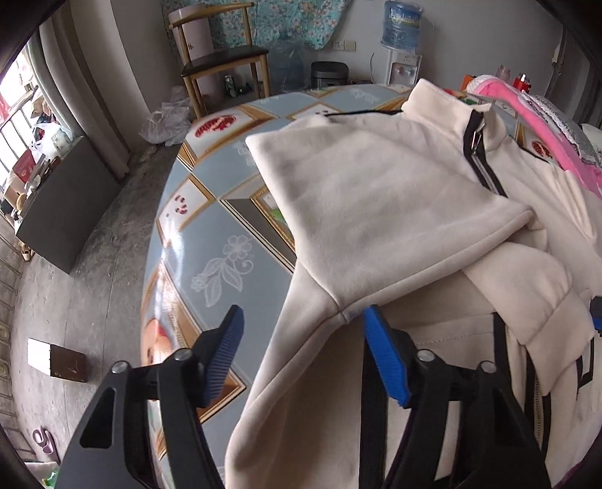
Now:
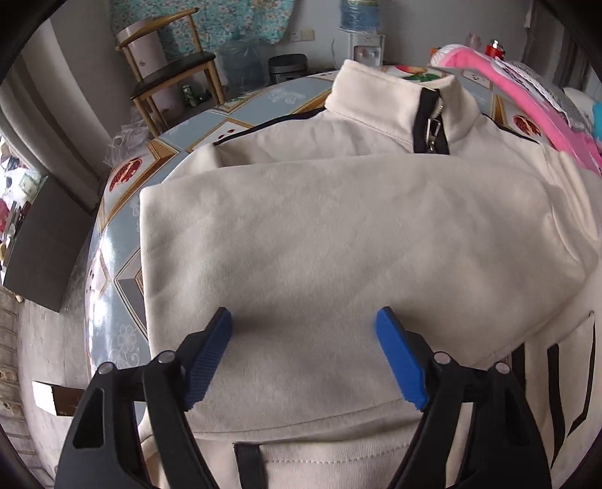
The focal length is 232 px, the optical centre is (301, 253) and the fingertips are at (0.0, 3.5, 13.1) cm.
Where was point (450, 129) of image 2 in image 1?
[487, 142]
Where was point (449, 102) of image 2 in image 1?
[487, 122]
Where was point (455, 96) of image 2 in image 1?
[491, 119]
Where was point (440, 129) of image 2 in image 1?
[480, 140]
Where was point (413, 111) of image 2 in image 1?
[465, 124]
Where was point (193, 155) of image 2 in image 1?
[307, 119]
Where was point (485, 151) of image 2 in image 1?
[510, 162]
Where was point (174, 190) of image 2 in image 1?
[300, 134]
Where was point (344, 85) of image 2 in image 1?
[418, 97]
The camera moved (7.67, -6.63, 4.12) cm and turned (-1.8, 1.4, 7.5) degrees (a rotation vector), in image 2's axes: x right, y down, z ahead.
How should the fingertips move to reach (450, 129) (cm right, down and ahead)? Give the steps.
In image 1: (487, 142)
Lens distortion: too large to triangulate
Depth ≈ 15.9 cm
Right of the camera ≈ 14.0 cm
Down from the camera ≈ -11.5 cm
Offset = (right, down, depth) − fingertips = (14.0, -11.5, 15.9) − (0.0, 3.5, 13.1) = (14.0, -15.0, 2.8) cm
Between the fingers? no
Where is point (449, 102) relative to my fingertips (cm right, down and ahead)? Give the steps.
In image 1: (487, 122)
Lens distortion: too large to triangulate
Depth ≈ 14.7 cm
Right of the camera ≈ 13.7 cm
Down from the camera ≈ -14.0 cm
Offset = (right, down, depth) − fingertips = (13.7, -14.0, 14.7) − (0.0, 3.5, 13.1) = (13.7, -17.5, 1.6) cm
Between the fingers? no
